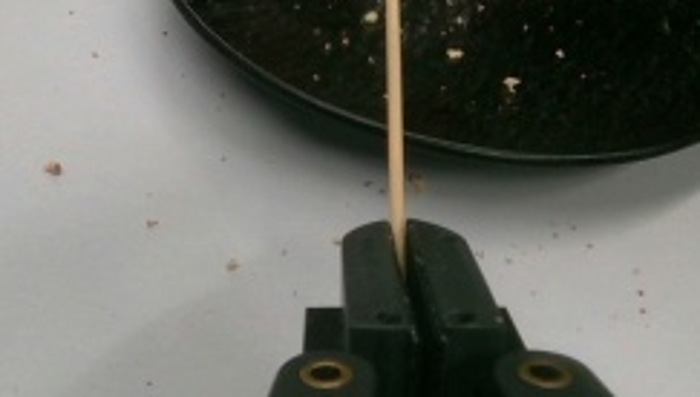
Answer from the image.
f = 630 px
### Point x=133, y=7 vs point x=517, y=303: is the first one farther from the camera?
a: No
b: Yes
b: Yes

### Does point x=427, y=96 appear closer to the camera than point x=580, y=349 in this picture?
a: Yes
b: No
b: No

### What's the camera depth reading for point x=113, y=260?
a: 0.032 m
b: 0.068 m
c: 0.148 m
d: 0.319 m
c: 0.148 m

### What's the distance to point x=280, y=245 from the camera position?
a: 0.156 m
b: 0.077 m
a: 0.156 m

### Distance of point x=427, y=96 relative to point x=133, y=7?
a: 0.105 m
b: 0.070 m
a: 0.105 m

### Looking at this photo, what's the depth of point x=154, y=10?
a: 0.100 m
b: 0.212 m
c: 0.307 m
d: 0.146 m
b: 0.212 m

### What is the Euclidean distance between point x=280, y=245 and point x=517, y=303?
a: 0.014 m
b: 0.029 m
c: 0.126 m
d: 0.060 m
d: 0.060 m

